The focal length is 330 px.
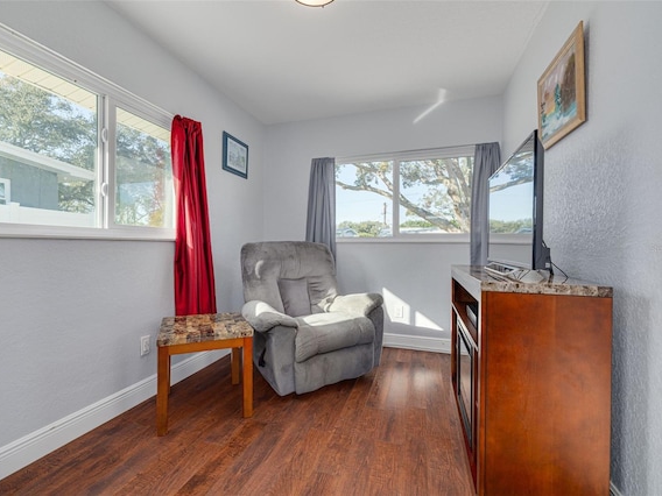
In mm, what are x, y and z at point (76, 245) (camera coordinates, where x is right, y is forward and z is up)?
(-1303, 1636, 15)

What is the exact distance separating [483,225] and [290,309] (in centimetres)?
178

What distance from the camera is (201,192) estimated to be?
7.91 ft

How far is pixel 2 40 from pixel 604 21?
8.15ft

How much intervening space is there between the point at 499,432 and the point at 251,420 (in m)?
1.28

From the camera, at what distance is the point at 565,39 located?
5.49ft

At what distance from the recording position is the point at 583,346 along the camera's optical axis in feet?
3.77

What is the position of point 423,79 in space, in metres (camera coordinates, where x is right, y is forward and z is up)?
(0.73, 2.67, 1.34)

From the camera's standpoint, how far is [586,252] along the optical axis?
4.82 feet

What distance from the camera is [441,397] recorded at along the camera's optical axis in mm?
2173

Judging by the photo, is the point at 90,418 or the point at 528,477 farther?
the point at 90,418

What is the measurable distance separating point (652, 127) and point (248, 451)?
2.02 meters

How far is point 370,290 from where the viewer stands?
3286mm

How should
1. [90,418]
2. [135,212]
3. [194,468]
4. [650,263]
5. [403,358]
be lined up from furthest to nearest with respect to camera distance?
[403,358]
[135,212]
[90,418]
[194,468]
[650,263]

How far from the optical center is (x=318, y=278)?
291 centimetres

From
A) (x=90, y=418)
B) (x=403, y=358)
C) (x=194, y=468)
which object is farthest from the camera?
(x=403, y=358)

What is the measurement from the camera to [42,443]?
4.84ft

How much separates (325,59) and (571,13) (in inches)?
55.7

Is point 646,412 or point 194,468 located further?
point 194,468

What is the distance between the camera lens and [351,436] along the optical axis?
1.72 metres

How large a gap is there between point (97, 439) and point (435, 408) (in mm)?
1857

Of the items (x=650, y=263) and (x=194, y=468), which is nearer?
(x=650, y=263)

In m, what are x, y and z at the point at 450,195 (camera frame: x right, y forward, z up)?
(1.11, 3.13, 0.49)
